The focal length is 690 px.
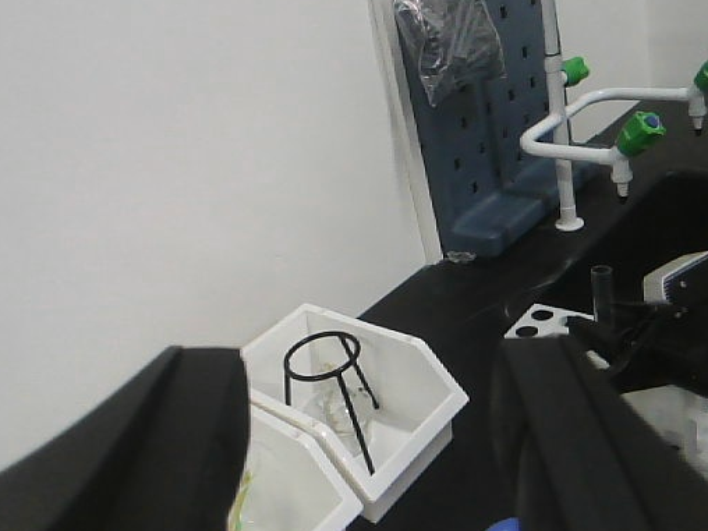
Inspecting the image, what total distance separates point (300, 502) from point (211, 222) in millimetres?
329

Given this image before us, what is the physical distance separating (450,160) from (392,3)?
9.99 inches

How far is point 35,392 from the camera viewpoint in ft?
2.33

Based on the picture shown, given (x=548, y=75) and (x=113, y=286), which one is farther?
(x=548, y=75)

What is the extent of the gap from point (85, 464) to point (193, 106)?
730mm

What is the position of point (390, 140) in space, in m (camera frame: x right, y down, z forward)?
(0.055, -0.183, 0.997)

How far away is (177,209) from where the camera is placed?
0.78m

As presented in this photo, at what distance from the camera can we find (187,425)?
0.308 ft

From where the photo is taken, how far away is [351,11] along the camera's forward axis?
90.2 cm

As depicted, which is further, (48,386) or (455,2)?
(455,2)

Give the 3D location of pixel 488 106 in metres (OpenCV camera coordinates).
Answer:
(0.217, -0.255, 1.091)

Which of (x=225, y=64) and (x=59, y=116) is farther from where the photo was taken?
(x=225, y=64)

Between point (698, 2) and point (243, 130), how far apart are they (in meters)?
1.13

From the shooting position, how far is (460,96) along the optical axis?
1.03 m

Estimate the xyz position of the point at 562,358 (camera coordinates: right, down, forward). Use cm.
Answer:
(3.4, 1.5, 11.2)

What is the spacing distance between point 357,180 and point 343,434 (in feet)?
1.26

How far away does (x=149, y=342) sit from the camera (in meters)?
0.79

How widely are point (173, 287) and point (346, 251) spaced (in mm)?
270

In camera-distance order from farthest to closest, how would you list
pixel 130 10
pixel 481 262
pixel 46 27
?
pixel 481 262 > pixel 130 10 > pixel 46 27

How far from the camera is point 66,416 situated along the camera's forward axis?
73.4 centimetres

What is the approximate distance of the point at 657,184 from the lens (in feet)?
3.78

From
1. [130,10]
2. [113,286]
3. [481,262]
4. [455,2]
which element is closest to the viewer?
[130,10]

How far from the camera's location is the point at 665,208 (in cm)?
118.1
